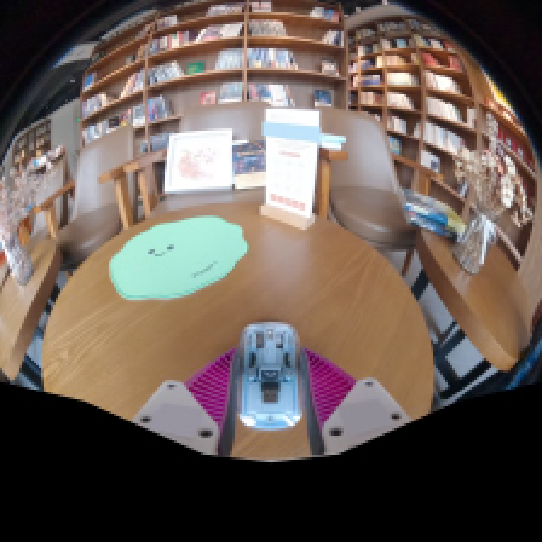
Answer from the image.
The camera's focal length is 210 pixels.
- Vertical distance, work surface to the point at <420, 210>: 0.038 m.
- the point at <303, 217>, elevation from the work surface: 0.019 m.
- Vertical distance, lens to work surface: 0.202 m.
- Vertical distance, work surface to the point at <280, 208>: 0.019 m.
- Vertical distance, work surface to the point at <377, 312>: 0.000 m.
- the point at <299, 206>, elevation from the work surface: 0.036 m.
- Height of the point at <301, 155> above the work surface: 0.133 m.
